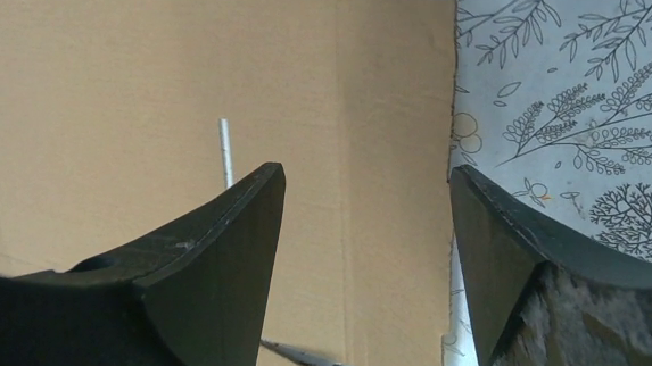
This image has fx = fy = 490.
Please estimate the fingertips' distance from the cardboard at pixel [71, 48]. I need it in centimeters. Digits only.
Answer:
20
